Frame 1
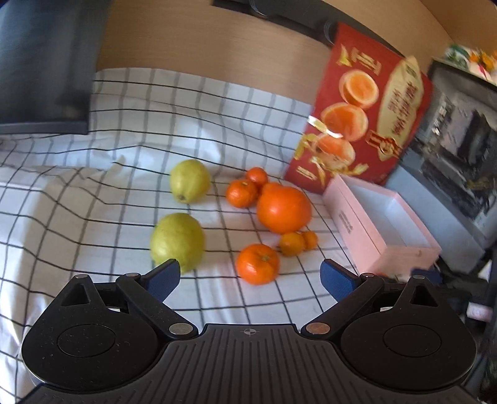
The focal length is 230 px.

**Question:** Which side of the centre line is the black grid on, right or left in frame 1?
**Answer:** Left.

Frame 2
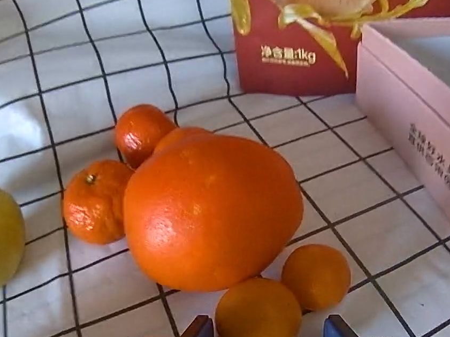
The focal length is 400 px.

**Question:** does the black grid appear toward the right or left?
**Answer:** Right.

